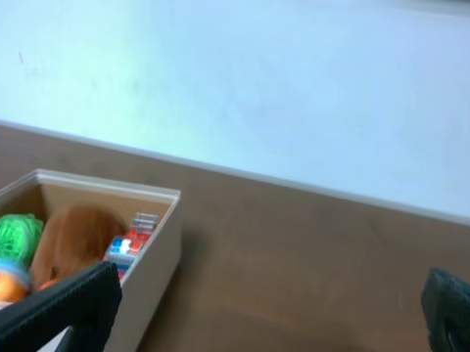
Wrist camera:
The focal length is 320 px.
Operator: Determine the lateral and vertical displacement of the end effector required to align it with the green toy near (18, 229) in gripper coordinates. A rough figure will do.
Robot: left by 25cm and down by 11cm
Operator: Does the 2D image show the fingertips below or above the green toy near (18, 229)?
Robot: below
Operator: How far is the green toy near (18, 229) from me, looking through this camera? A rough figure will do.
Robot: 32cm
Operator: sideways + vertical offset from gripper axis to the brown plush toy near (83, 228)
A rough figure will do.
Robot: left by 19cm and down by 12cm
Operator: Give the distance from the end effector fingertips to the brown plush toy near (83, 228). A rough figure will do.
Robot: 31cm
